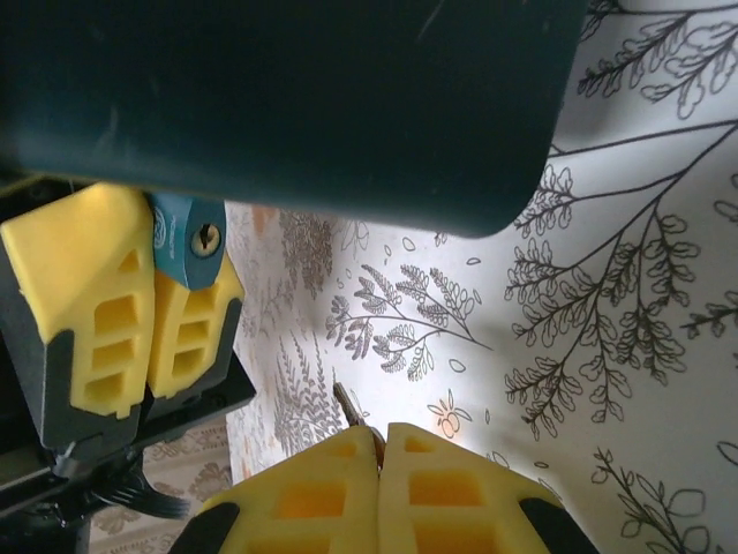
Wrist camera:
Between the point at (501, 115) and the point at (99, 238), the one that comes first in depth is the point at (501, 115).
As the crow flies, the point at (547, 238) to the point at (99, 238) is ninety-nine millimetres.
Looking through the camera, the point at (547, 238) is about eighty-three millimetres away.
The picture puts the point at (660, 151) at a depth of sixty-three millimetres.
Of the point at (245, 410) and the point at (202, 492), the shallower in depth is the point at (245, 410).
